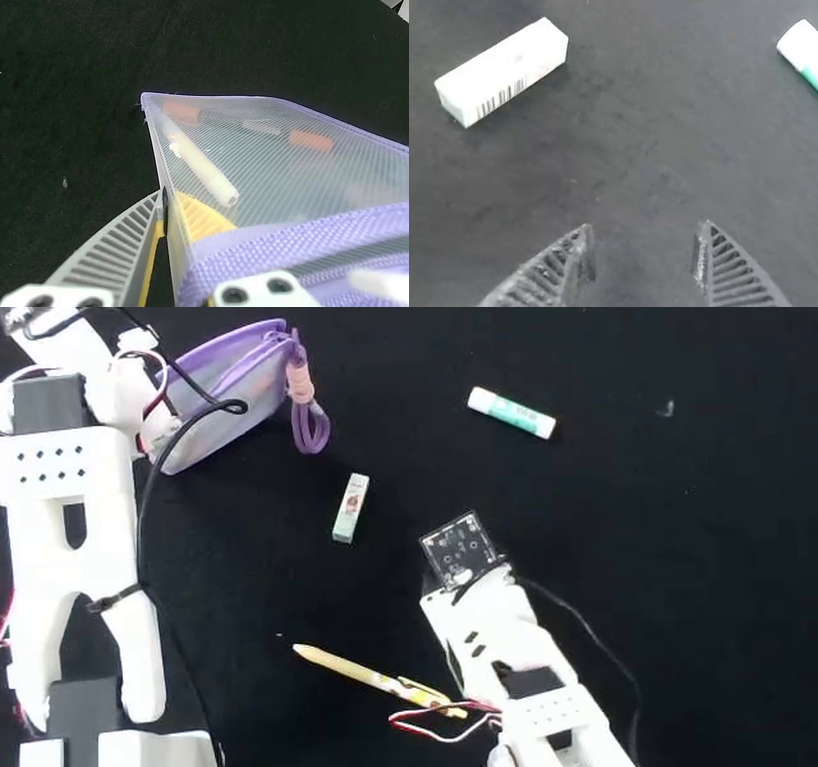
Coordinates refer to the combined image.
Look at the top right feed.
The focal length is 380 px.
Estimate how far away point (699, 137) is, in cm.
18.7
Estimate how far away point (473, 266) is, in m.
0.14
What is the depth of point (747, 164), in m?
0.19
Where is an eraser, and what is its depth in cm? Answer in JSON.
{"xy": [503, 72], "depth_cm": 16.0}
